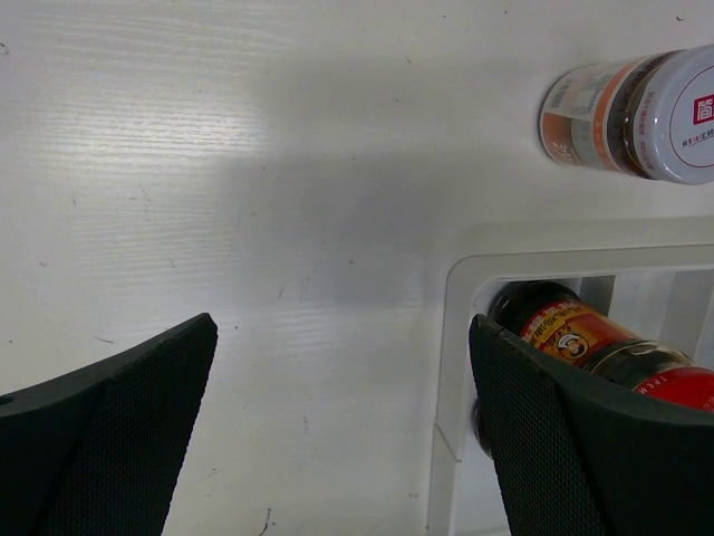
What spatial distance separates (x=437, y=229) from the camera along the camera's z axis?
11.43 inches

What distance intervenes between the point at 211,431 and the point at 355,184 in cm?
20.0

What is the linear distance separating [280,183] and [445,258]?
0.120 metres

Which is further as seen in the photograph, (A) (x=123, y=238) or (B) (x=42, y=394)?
(A) (x=123, y=238)

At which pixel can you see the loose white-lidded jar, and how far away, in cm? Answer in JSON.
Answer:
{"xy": [636, 112], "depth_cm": 20.1}

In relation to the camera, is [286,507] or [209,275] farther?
[286,507]

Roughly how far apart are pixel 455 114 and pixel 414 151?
3.4cm

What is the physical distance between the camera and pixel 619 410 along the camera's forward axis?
2.71 inches

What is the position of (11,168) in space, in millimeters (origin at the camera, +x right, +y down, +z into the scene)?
(-188, -57, 236)

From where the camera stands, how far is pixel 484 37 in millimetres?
258

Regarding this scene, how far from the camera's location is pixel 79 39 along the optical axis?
0.733 feet

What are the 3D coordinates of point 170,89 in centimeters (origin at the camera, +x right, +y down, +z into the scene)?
(-10.2, -10.0, 23.8)

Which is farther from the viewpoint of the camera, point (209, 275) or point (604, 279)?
point (604, 279)

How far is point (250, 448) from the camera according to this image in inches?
12.59

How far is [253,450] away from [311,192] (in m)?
0.193

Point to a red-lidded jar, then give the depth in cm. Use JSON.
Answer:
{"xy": [591, 346], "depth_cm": 22.5}

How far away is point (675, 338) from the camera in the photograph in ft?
1.099

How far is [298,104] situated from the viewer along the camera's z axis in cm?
25.1

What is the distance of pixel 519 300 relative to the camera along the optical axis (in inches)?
11.29
